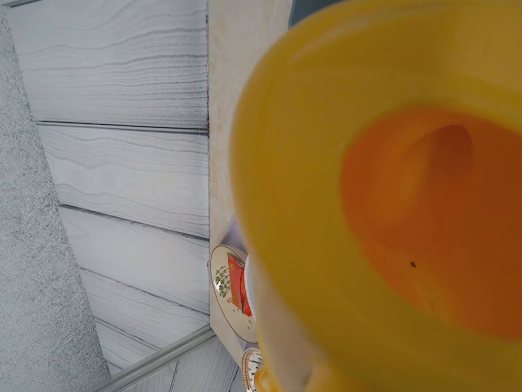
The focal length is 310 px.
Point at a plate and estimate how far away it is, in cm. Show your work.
Location: (242, 321)
Edges: (222, 245), (239, 336)
Span in pixels = √((239 − 222)² + (336 − 245)²) = 93 px
True span ≈ 17.1 cm
Depth = focal length × true span ÷ span in pixels = 310 × 17.1 ÷ 93 = 57.0 cm
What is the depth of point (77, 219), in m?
0.524
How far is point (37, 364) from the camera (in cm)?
60.1
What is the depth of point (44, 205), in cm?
48.4
